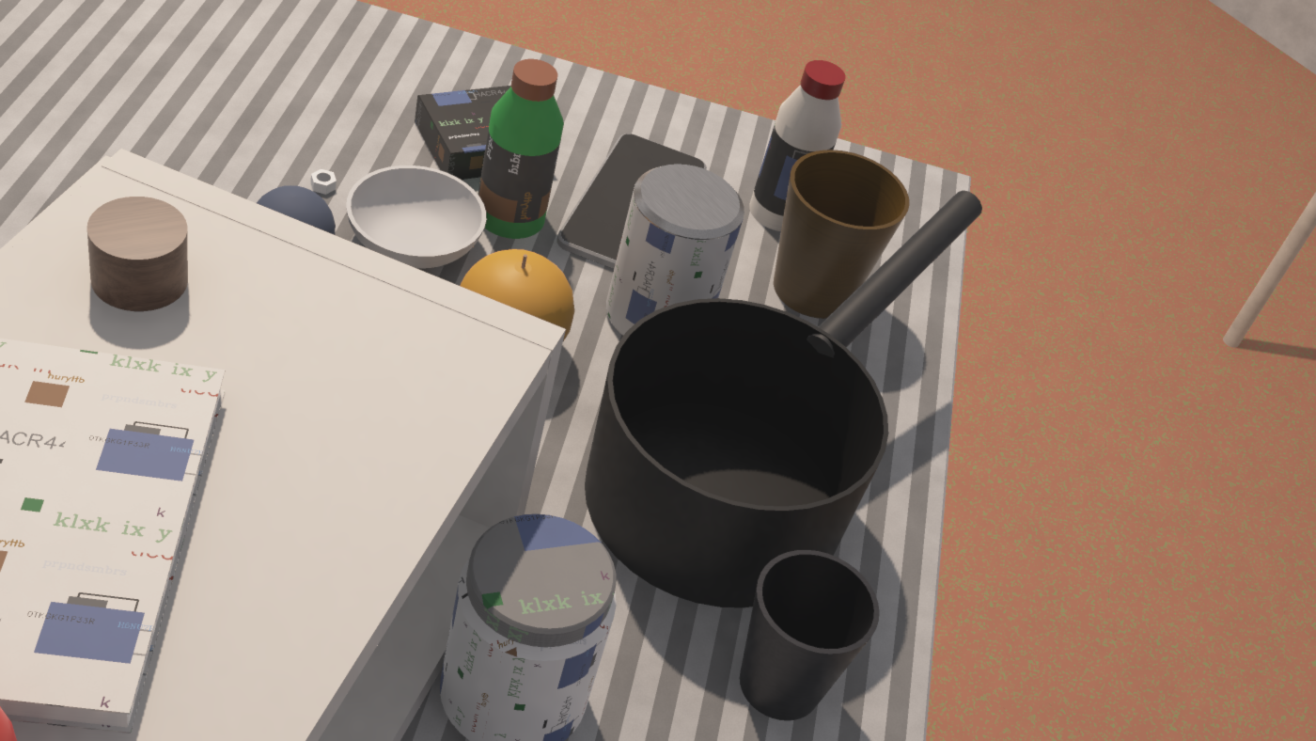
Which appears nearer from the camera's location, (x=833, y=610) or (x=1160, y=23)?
(x=833, y=610)

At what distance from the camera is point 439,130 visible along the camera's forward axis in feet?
3.794

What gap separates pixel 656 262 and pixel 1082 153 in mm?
2169

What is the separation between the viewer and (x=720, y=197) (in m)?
1.031

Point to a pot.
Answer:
(744, 431)

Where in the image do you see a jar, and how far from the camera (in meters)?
[527, 630], 0.759 meters

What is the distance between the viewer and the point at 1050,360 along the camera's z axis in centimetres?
255.8

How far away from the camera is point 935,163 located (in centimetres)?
288.4

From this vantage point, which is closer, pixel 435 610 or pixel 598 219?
pixel 435 610

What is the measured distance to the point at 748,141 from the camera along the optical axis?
1.270 meters

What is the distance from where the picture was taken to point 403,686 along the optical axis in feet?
2.735

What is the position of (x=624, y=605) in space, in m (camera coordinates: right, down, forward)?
(-0.020, 0.137, 0.923)

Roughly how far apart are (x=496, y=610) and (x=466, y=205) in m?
0.426

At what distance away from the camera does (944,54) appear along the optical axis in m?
3.156

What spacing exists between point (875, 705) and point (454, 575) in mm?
253

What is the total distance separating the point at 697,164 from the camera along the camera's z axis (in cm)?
122.2

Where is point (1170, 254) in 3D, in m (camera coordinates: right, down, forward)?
(0.922, -0.209, 2.832)

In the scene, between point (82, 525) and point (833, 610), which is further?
point (833, 610)

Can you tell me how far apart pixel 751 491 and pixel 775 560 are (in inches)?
5.55
